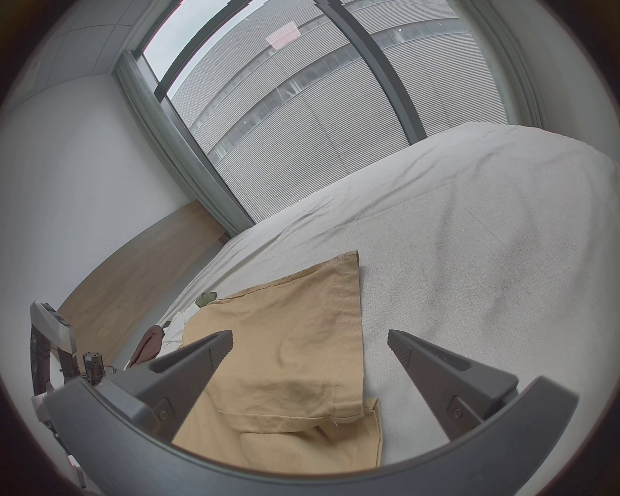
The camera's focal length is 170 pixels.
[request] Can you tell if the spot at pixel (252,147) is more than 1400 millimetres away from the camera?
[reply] no
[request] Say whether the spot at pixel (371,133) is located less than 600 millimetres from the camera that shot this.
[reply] no
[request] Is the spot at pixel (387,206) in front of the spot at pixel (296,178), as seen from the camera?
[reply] yes
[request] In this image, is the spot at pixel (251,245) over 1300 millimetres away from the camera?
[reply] no
